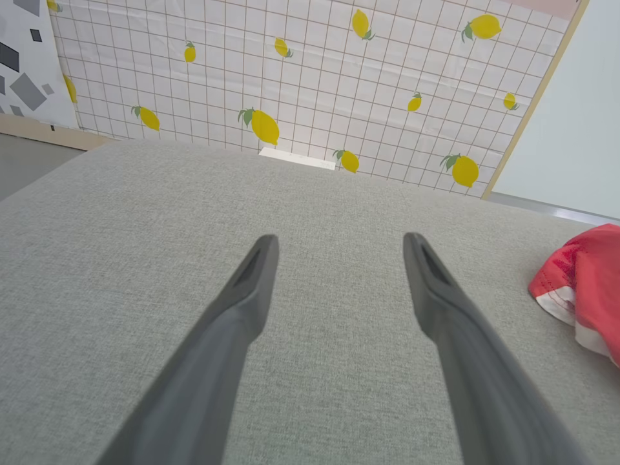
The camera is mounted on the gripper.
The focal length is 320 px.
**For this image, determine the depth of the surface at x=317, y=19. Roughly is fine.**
Roughly 70 cm from the viewpoint.

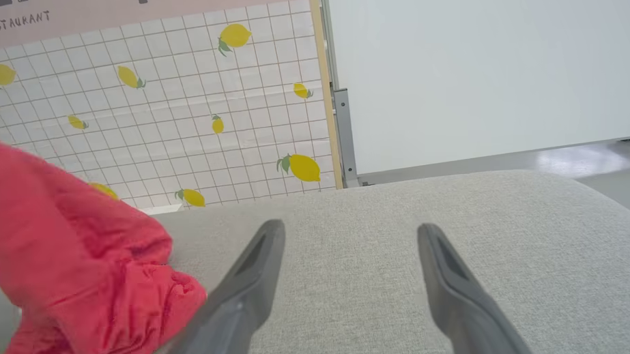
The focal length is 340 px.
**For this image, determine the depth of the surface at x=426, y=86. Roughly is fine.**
Roughly 104 cm from the viewpoint.

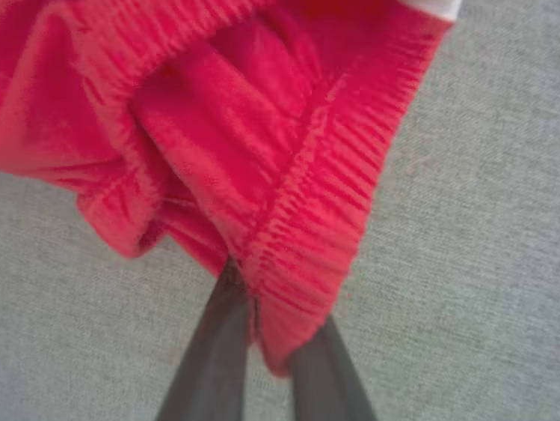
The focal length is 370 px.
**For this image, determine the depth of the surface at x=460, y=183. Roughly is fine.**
Roughly 12 cm from the viewpoint.

